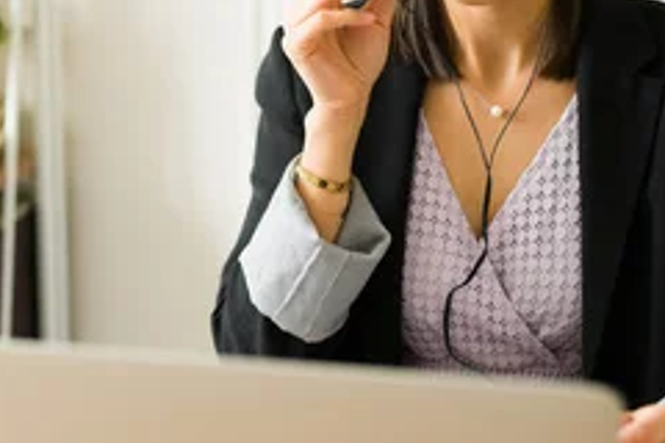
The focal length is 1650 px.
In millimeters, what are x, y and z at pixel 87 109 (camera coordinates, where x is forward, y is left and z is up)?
(2583, 382, 175)

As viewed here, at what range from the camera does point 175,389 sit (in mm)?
740

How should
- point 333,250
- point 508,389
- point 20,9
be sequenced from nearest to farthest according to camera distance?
point 508,389
point 333,250
point 20,9

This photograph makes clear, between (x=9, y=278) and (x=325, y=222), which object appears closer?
(x=325, y=222)

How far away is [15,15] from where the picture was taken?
2.44 meters

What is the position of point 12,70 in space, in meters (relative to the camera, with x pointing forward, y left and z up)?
(2.45, 0.47, 0.22)

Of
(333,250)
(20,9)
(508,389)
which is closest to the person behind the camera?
(508,389)

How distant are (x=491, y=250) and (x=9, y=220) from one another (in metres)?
1.18

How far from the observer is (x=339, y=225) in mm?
1398

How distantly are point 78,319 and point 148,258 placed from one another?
0.53 ft

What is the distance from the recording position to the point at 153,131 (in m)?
2.56

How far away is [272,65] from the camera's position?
4.92 feet

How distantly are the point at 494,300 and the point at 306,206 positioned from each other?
18cm

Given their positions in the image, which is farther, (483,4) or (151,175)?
(151,175)

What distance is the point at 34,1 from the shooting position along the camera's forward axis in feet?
8.18

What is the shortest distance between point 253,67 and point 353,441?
180cm

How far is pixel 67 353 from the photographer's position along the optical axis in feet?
2.45

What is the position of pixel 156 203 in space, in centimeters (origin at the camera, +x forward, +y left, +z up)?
(258, 27, 3)

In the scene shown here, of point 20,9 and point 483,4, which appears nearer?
point 483,4

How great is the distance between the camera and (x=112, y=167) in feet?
8.50

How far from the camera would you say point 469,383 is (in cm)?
71

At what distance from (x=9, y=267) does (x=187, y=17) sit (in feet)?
1.50
